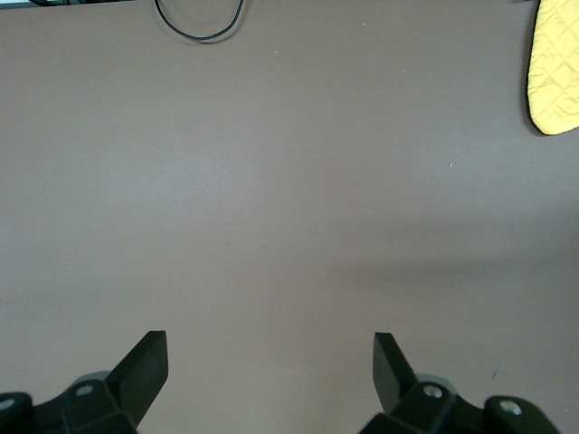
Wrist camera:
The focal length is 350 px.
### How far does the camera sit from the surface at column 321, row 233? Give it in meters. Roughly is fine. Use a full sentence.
In camera coordinates, the surface at column 321, row 233 has a depth of 0.61 m.

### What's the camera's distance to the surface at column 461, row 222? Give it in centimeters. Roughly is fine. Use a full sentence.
Seen from the camera, the surface at column 461, row 222 lies at a depth of 60 cm.

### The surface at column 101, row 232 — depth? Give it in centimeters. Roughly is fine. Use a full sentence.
The surface at column 101, row 232 appears at a camera distance of 63 cm.

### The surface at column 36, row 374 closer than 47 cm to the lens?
No

